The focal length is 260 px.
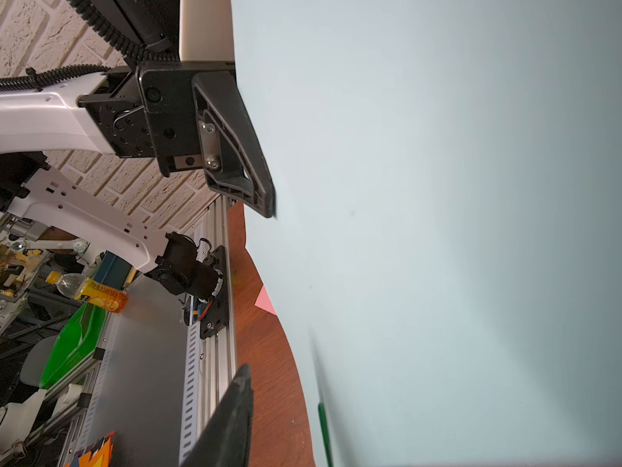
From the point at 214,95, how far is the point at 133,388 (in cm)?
67.3

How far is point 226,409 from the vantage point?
69 millimetres

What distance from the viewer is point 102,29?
7.36 inches

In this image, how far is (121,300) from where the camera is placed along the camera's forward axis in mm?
775

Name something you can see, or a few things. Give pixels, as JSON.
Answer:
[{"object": "green paperclip", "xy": [324, 432]}]

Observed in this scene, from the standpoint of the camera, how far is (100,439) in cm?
54.1

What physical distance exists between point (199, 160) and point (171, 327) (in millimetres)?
540

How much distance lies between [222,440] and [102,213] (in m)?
0.446

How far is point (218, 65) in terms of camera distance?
142 mm

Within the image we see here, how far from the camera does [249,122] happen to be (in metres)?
0.121

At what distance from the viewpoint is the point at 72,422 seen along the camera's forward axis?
2.117 feet

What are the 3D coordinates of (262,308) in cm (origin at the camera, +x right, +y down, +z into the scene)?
(-8.6, 12.0, 44.7)

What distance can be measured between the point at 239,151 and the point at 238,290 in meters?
0.424

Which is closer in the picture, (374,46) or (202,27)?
(374,46)

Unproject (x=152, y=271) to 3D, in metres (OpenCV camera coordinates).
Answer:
(-0.285, 0.064, 0.452)

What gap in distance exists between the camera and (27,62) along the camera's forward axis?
47.5 centimetres

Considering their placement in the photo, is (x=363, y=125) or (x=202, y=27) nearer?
(x=363, y=125)

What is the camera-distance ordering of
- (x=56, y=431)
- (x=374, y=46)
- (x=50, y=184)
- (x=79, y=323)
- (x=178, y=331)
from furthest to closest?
(x=79, y=323)
(x=56, y=431)
(x=178, y=331)
(x=50, y=184)
(x=374, y=46)
